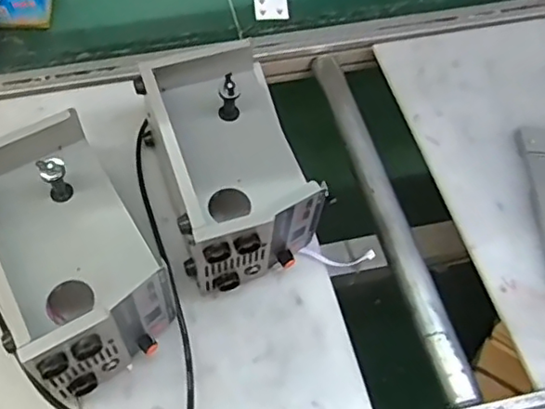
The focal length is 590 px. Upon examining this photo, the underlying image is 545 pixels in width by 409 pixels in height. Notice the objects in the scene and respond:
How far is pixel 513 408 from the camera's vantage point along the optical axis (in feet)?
2.427

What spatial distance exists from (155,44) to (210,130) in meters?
0.299

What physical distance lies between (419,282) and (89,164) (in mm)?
472

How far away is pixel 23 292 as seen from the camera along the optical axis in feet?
2.183

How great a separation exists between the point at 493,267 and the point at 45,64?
0.761 m

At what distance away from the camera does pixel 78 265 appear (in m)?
0.690

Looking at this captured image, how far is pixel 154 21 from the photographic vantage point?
1.034 metres

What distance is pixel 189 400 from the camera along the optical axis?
2.216 ft

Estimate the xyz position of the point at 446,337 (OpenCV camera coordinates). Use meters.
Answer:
(0.220, 0.169, 0.797)

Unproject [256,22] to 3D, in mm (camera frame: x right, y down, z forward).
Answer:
(-31, -327, 1043)

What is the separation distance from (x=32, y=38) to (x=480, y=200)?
2.537 ft

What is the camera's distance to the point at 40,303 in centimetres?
66.3

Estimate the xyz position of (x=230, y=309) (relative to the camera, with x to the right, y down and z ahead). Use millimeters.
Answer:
(-57, 133, 772)

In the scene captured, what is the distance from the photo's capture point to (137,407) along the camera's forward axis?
2.302ft

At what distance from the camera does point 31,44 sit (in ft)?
3.198

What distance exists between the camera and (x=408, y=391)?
106.4 cm
